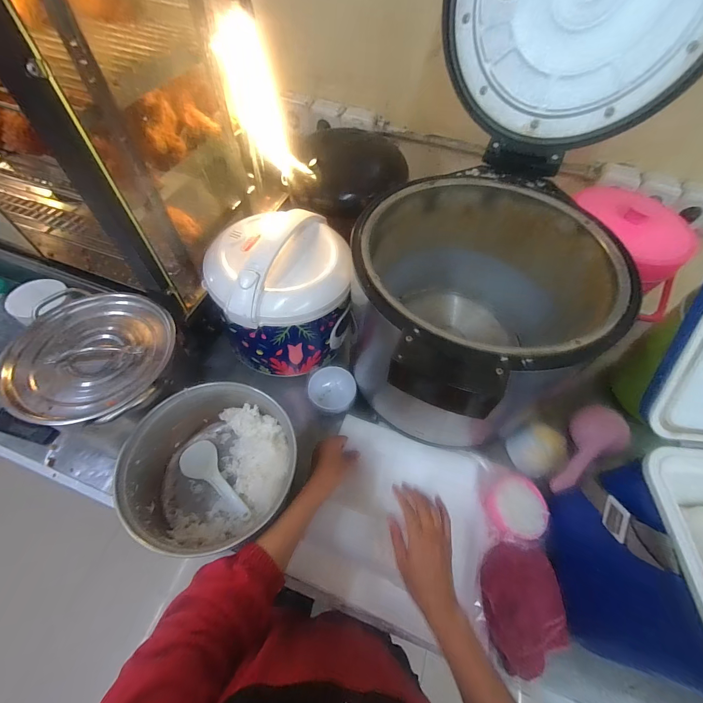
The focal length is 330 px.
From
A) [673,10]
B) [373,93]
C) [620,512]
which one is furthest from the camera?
[373,93]

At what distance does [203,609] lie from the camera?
0.333 meters

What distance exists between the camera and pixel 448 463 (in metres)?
0.596

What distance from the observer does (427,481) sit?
58.2cm

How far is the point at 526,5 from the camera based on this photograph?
0.471 m

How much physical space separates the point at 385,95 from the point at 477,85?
1.058 ft

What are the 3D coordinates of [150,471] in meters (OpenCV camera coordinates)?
(-0.319, 0.192, 0.522)

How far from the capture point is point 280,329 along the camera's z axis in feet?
1.750

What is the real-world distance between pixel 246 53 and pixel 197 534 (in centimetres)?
87.5

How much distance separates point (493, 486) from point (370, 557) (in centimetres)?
23.3

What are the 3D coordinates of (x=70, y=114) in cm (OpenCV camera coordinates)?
(-28.1, -23.7, 33.6)

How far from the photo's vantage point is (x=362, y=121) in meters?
0.796

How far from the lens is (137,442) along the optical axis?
473 millimetres

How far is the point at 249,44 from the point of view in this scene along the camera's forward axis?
651 mm

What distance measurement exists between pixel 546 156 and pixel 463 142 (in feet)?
1.011

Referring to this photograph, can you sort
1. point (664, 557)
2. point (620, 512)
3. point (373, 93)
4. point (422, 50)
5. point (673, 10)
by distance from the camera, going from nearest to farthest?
point (664, 557), point (620, 512), point (673, 10), point (422, 50), point (373, 93)

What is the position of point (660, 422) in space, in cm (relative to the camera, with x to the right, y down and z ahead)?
(34.4, 7.9, 36.3)

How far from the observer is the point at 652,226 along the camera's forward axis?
22.50 inches

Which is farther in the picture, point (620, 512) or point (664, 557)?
point (620, 512)

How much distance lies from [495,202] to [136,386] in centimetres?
63.5

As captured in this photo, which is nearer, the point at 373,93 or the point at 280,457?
the point at 280,457

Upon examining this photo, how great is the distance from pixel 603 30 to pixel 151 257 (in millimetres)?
711

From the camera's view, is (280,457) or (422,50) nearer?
(280,457)
